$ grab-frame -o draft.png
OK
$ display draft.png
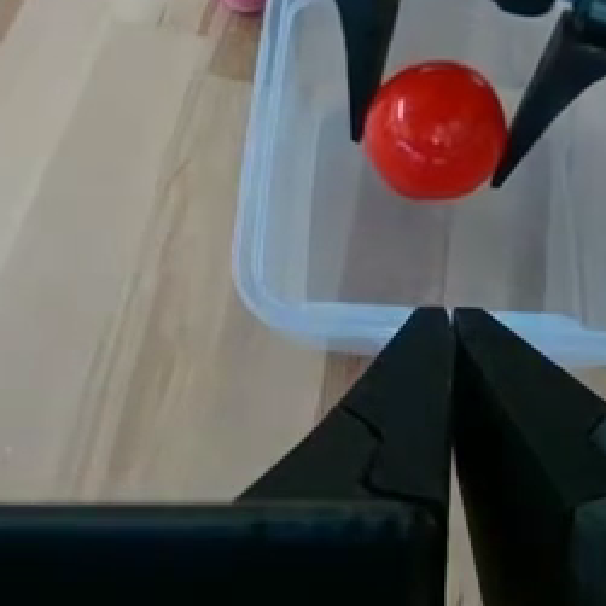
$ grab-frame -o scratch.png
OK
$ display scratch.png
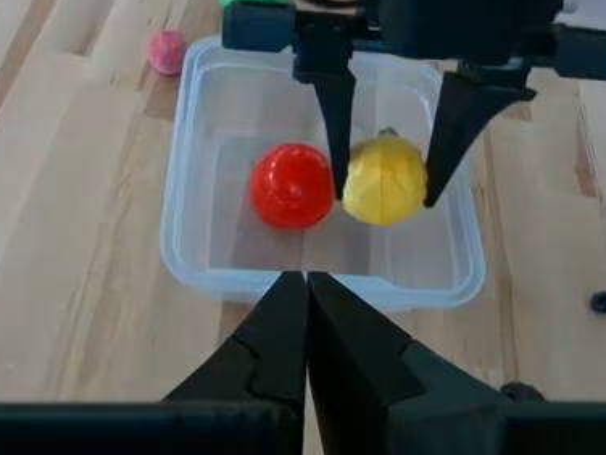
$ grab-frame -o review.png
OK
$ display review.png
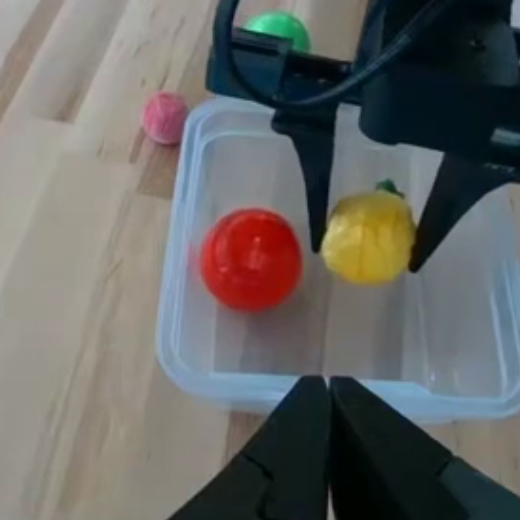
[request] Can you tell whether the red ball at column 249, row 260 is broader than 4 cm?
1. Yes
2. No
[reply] 1
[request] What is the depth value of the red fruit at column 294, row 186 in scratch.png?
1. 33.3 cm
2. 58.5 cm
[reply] 1
